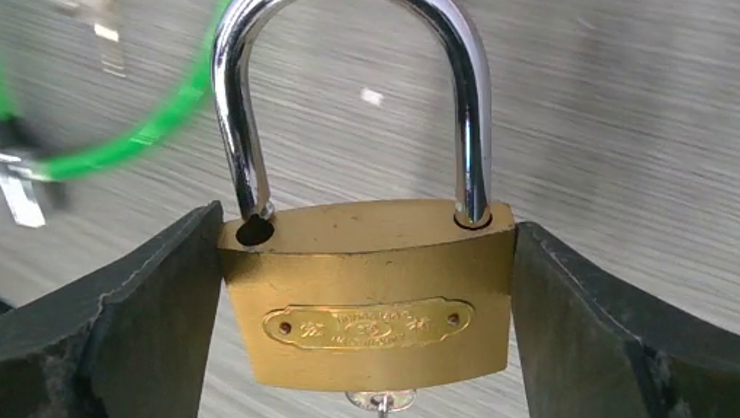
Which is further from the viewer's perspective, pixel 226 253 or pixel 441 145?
pixel 441 145

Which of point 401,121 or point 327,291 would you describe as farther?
point 401,121

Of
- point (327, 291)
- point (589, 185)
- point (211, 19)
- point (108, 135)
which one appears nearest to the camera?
point (327, 291)

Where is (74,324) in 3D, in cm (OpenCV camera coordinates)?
(-3.8, 1.5, 8.3)

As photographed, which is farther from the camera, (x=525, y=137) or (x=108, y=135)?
(x=108, y=135)

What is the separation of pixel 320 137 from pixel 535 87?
90 mm

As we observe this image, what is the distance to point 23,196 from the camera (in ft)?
1.08

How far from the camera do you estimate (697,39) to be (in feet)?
0.59

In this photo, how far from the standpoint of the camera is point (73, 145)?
33.0 centimetres

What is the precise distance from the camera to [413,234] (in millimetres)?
133

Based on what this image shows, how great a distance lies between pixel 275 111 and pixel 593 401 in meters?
0.20

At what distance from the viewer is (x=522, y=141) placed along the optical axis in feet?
0.70

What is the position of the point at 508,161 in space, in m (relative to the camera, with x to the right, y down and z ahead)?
(0.048, -0.017, 0.219)

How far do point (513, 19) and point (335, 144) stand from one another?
86 mm

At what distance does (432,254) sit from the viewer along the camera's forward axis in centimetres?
13.0

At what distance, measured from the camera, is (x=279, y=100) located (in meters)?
0.26

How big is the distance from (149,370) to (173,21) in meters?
0.22

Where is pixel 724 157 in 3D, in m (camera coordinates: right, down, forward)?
(0.107, -0.016, 0.185)

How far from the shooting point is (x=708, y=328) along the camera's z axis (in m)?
0.08

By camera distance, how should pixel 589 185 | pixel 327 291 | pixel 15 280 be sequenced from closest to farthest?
pixel 327 291
pixel 589 185
pixel 15 280

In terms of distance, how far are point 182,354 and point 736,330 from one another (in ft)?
0.56

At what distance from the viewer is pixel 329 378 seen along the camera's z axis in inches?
5.83

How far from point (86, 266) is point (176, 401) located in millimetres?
271
